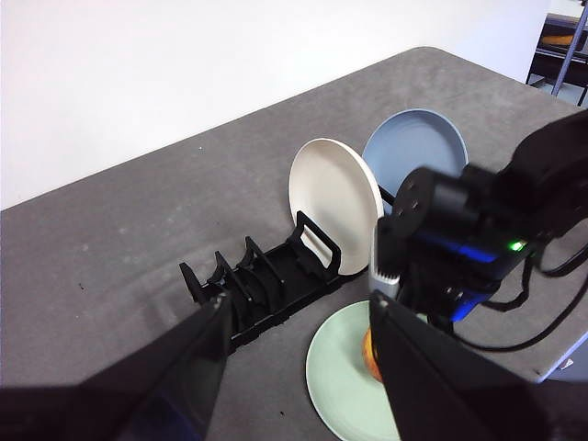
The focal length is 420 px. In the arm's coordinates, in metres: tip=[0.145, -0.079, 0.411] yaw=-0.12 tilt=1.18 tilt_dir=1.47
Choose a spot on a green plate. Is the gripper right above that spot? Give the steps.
Green plate: pixel (335, 380)
Spot straight below the gripper: below the image
Offset right in the image: about 0.021 m
Offset up in the image: about 0.179 m
Image right, in the arm's axes = (cos(yaw), sin(yaw)) = (cos(-0.12), sin(-0.12)) = (0.993, -0.120)
Image up, in the arm's axes = (-sin(yaw), cos(yaw)) = (0.120, 0.993)
Move = offset right * image right + offset up * image up = 0.021 * (0.993, -0.120) + 0.179 * (0.120, 0.993) = (0.042, 0.175) m
Target = tip + move = (0.145, -0.079) + (0.042, 0.175) = (0.187, 0.096) m
Distance to move = sqrt(0.042^2 + 0.175^2) = 0.180 m
Lined up (within 0.02 m)? 0.180 >= 0.02, so no
